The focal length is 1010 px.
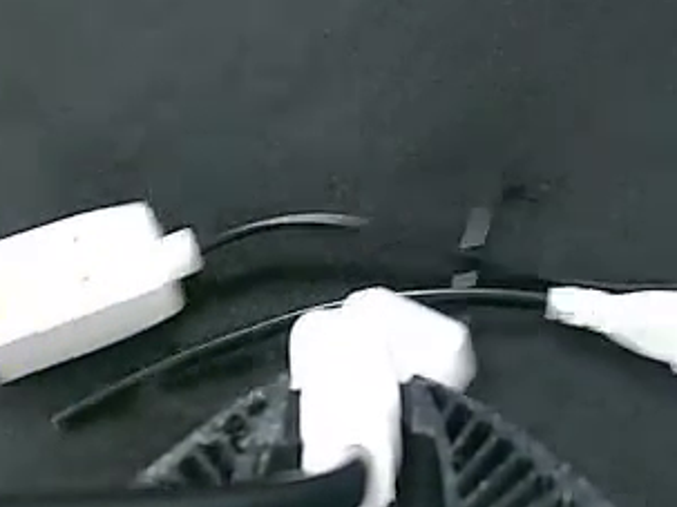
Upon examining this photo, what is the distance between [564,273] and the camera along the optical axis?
0.266 meters

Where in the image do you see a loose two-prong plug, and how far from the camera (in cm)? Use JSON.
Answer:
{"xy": [666, 324], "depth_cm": 24.2}

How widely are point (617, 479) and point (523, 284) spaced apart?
5.6 cm

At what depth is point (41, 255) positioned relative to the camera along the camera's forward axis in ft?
0.843

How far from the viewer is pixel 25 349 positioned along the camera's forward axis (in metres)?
0.249

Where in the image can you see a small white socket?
[365,351]

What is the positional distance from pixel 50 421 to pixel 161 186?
0.234 ft

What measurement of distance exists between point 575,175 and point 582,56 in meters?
0.044

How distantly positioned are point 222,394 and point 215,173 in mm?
67

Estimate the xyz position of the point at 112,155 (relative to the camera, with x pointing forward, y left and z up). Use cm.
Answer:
(29.3, 6.3, 2.8)

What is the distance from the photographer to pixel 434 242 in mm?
273

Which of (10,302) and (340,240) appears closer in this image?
(10,302)

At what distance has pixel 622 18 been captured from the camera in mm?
311

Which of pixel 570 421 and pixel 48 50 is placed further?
pixel 48 50

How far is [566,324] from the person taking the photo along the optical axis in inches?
10.19

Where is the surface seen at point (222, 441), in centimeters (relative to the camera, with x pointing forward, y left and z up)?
(11.8, 1.3, -2.2)

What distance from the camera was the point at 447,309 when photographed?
263 mm

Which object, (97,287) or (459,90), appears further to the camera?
(459,90)

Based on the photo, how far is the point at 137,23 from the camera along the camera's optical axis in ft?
1.044
